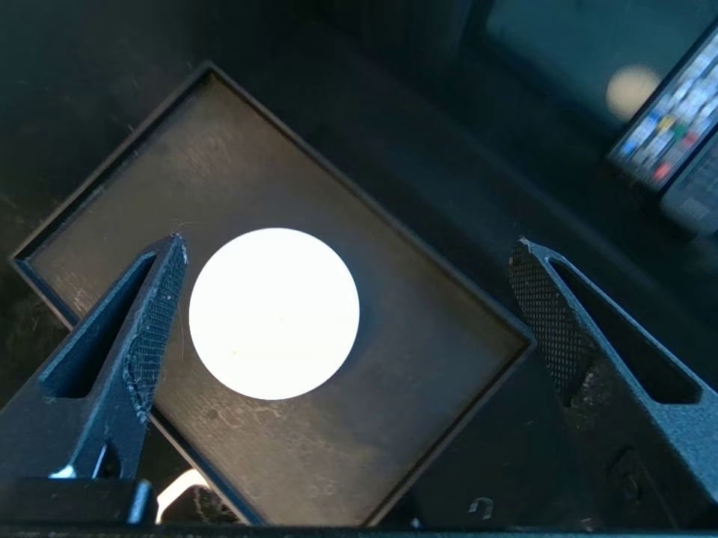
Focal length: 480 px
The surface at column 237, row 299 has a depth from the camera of 350 mm.
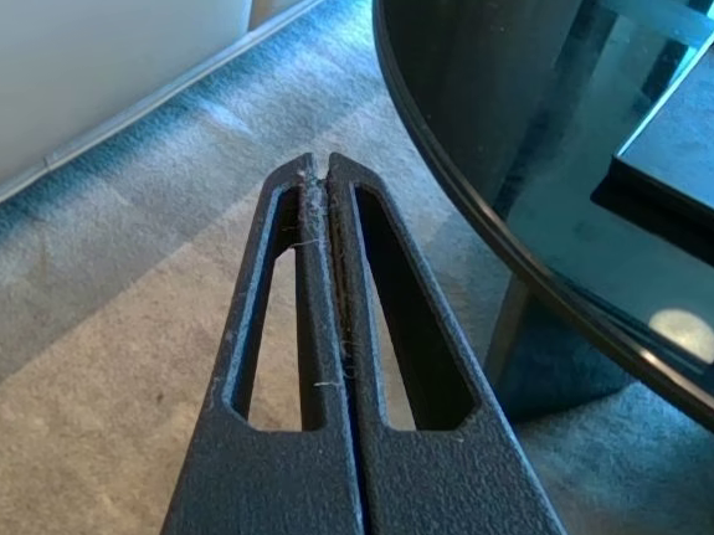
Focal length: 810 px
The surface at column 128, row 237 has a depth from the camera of 1064 mm.
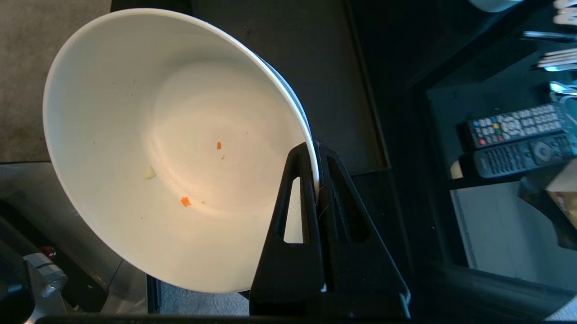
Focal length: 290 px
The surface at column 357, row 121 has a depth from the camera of 439 mm.
